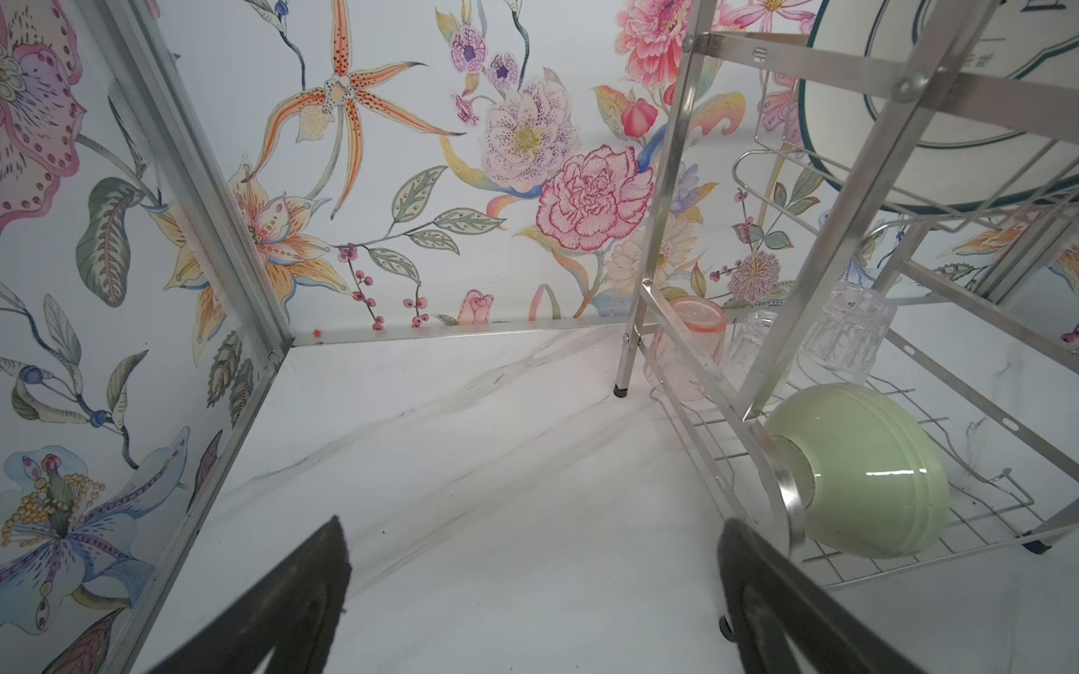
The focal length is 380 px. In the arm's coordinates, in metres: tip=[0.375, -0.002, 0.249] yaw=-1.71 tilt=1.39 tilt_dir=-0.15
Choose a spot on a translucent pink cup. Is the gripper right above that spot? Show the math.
Translucent pink cup: at (706, 326)
Spot straight below the gripper: below the image
Gap right in the image ≈ 0.173 m
Gap up in the image ≈ 0.241 m
Image right, in the arm's axes = (cos(yaw), sin(yaw)) = (cos(-1.71), sin(-1.71)) = (-0.139, -0.990)
Image up, in the arm's axes = (-sin(yaw), cos(yaw)) = (0.990, -0.139)
Move = gap right * image right + gap up * image up = 0.173 * (-0.139, -0.990) + 0.241 * (0.990, -0.139) = (0.215, -0.205) m
New position = tip + move = (0.375, -0.002) + (0.215, -0.205) = (0.590, -0.207) m
Distance to move = sqrt(0.215^2 + (-0.205)^2) = 0.297 m
Lined up (within 0.02 m)? 0.297 >= 0.02, so no
